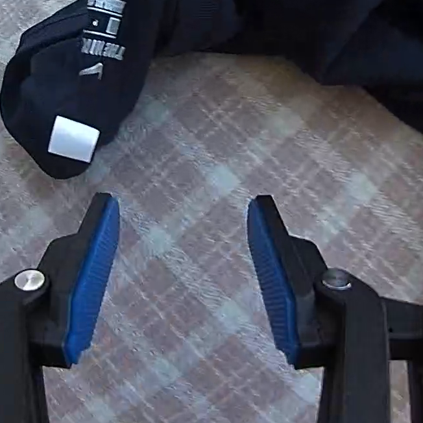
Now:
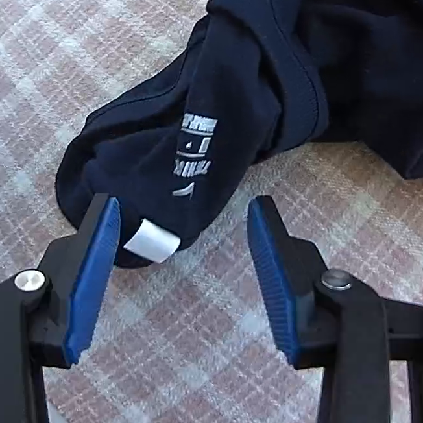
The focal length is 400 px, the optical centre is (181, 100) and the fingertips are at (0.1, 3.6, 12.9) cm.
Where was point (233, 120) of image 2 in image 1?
[136, 1]
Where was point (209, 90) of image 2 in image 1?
out of view
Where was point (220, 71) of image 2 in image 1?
out of view
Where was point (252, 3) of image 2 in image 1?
out of view
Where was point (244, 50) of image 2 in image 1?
out of view
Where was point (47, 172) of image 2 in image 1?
out of view
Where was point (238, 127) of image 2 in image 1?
[140, 9]
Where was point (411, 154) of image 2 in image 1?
[324, 57]
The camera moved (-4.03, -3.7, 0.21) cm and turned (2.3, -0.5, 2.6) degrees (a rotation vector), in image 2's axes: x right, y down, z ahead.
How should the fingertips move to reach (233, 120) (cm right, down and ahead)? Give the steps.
Same point in image 1: (136, 1)
Lens distortion: small
Without the rotation = (136, 1) rotated by (-2.3, 0.5, -2.6) degrees = (136, 20)
Disparity in y = 20 − 120 = -100 px
Pixels from centre = 20 − 100 = -80 px
Depth = (focal length × move down − pixels from centre × move ahead) ÷ disparity = (400 × (-3.7) − (-80) × 0.21) ÷ (-100) = (-1480 − (-16.8)) ÷ (-100) = -1463.2 ÷ (-100) = 14.6 cm
Right of the camera = (x − centre x) × depth ÷ focal length = (233 − 181) × 14.6 ÷ 400 = 1.9 cm
Down from the camera = (y − centre y) × depth ÷ focal length = (120 − 100) × 14.6 ÷ 400 = 0.7 cm
From the fingertips = (right, down, depth) − fingertips = (1.9, 0.7, 14.6) − (0.1, 3.6, 12.9) = (1.8, -2.9, 1.7) cm
If I closed now, would that point be between the fingertips? no
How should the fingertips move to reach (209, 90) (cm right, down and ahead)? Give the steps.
Same point in image 1: out of view, so can't triangulate
Depth by eye ≈ 14.3 cm
Right of the camera = (x − centre x) × depth ÷ focal length = (209 − 181) × 14.3 ÷ 400 = 1.0 cm
Down from the camera = (y − centre y) × depth ÷ focal length = (90 − 100) × 14.3 ÷ 400 = -0.4 cm
From the fingertips = (right, down, depth) − fingertips = (1.0, -0.4, 14.3) − (0.1, 3.6, 12.9) = (0.9, -4.0, 1.4) cm
If I closed now, would that point be between the fingertips? no
